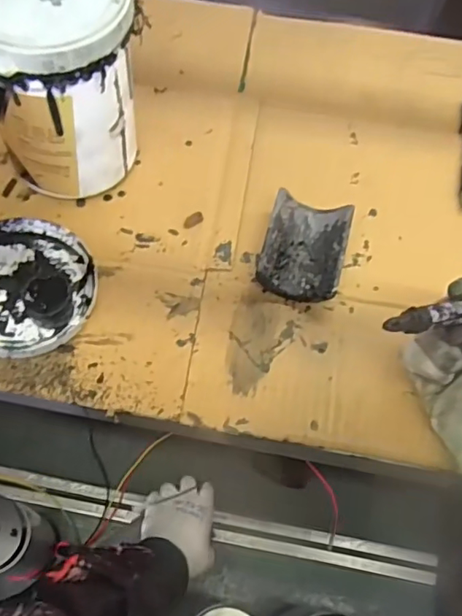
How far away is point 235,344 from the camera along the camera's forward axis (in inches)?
16.92

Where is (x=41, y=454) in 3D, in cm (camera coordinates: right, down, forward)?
(-27.5, 21.2, 76.1)

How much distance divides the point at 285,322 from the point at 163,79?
28.1 cm

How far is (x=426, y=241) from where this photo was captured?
0.496 m

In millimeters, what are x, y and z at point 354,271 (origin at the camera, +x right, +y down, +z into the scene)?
(102, -29, 477)

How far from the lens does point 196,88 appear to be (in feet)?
1.844

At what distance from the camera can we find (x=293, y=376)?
1.385 ft

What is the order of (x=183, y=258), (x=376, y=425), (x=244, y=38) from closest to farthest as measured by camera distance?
1. (x=376, y=425)
2. (x=183, y=258)
3. (x=244, y=38)

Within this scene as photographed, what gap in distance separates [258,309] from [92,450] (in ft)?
1.470

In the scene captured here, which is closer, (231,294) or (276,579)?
(231,294)

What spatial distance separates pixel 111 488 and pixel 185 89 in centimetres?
51.3

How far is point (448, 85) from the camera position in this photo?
1.933 feet

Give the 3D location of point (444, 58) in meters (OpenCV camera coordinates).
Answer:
(0.213, -0.247, 0.609)

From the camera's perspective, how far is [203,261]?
1.519 feet

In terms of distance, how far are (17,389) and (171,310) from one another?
0.433ft

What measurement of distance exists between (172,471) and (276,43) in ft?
1.778

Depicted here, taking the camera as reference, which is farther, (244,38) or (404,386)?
(244,38)

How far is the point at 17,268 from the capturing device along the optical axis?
0.438 meters

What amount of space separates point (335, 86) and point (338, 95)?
0.037 ft

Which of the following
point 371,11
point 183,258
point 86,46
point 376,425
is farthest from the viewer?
point 371,11

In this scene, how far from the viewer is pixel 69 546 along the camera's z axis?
0.680 metres

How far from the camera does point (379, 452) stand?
410 mm

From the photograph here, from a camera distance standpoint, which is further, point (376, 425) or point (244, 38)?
point (244, 38)
